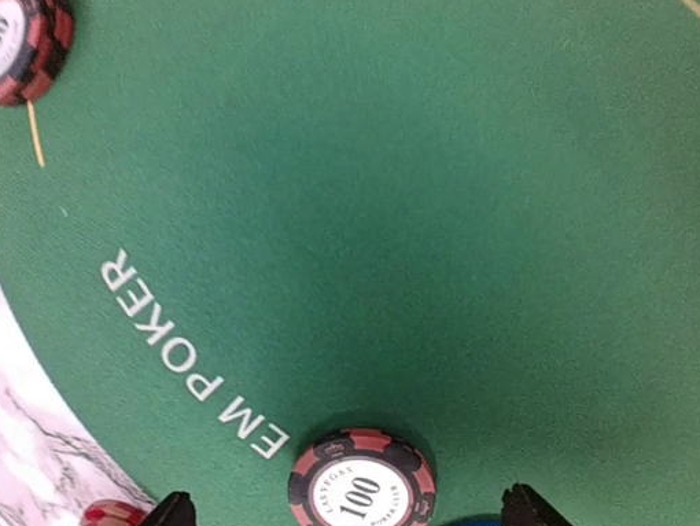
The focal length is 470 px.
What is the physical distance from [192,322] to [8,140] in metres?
0.09

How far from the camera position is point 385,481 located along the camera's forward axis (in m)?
0.11

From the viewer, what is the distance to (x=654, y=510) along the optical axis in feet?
0.37

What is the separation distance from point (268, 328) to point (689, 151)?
0.12 meters

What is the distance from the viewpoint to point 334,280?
114mm

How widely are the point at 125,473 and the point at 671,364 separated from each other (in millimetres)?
168

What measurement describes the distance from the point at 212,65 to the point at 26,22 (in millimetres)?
59

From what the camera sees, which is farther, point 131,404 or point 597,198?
point 131,404

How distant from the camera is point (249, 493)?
126 millimetres

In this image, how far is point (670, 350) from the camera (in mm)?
107

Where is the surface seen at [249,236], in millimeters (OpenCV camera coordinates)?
(-25, -7, 115)

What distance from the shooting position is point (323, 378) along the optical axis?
0.12m

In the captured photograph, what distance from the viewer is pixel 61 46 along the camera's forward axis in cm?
11.0

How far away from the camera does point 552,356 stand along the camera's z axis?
11.1 centimetres

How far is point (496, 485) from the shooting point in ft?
0.39

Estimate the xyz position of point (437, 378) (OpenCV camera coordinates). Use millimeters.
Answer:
(22, 29, 115)

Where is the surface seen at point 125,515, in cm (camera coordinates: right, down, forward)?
(-7.5, 8.4, 13.0)

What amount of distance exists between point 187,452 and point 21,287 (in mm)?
75

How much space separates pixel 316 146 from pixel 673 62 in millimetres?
97
